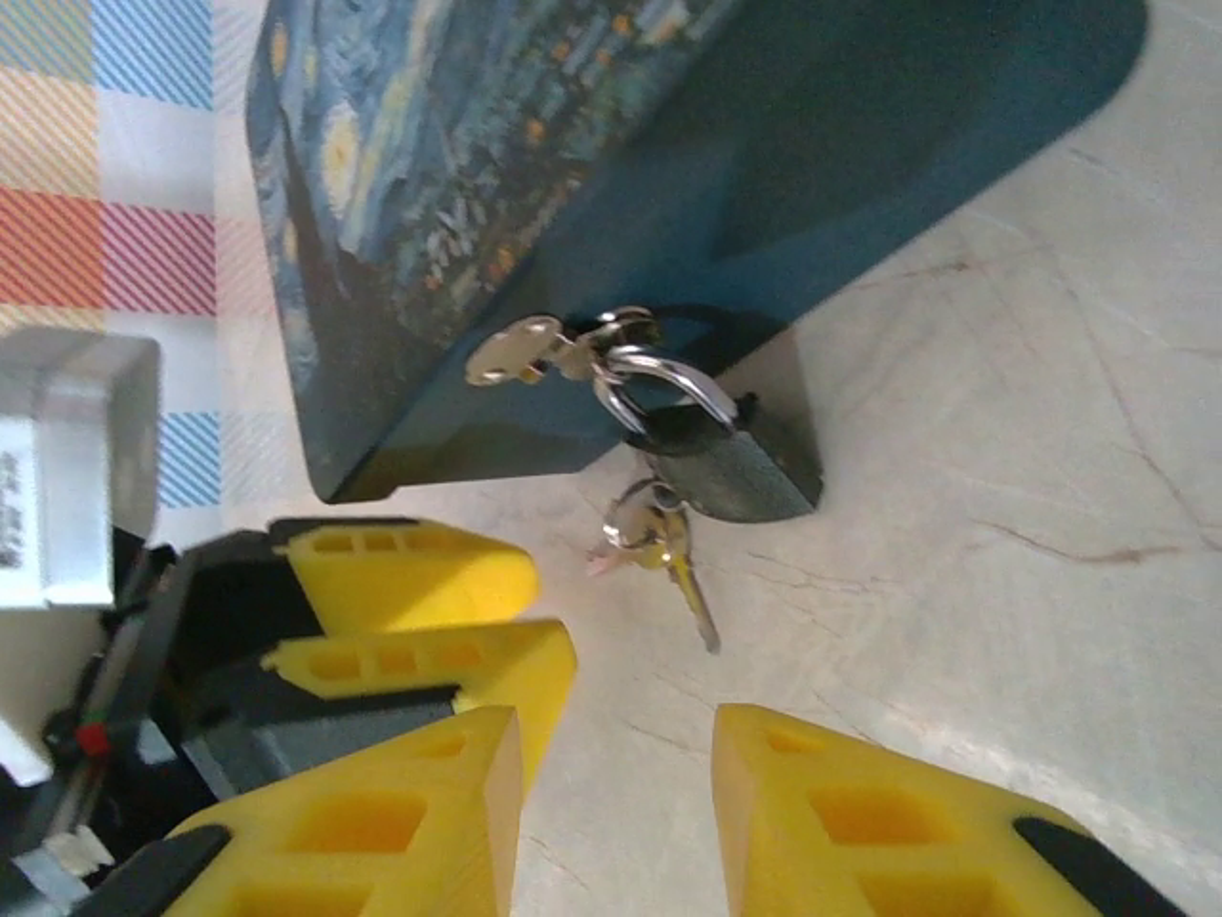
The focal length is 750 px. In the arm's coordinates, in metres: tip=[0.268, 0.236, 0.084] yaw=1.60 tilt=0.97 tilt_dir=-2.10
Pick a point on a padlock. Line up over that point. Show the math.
Padlock: pixel (728, 457)
Spot straight below the gripper: (925, 643)
Offset right in the image ≈ -0.024 m
Offset up in the image ≈ 0.036 m
Image right, in the arm's axes = (cos(yaw), sin(yaw)) = (cos(1.60), sin(1.60)) = (-0.029, 1.000)
Image up, in the arm's axes = (-sin(yaw), cos(yaw)) = (-1.000, -0.029)
Move = offset right × image right + offset up × image up = -0.024 × (-0.029, 1.000) + 0.036 × (-1.000, -0.029) = (-0.035, -0.025) m
New position = tip + move = (0.268, 0.236) + (-0.035, -0.025) = (0.233, 0.211) m
Distance to move = √((-0.035)² + (-0.025)²) = 0.043 m
Already lined up (within 0.02 m)? 0.043 ≥ 0.02, so no
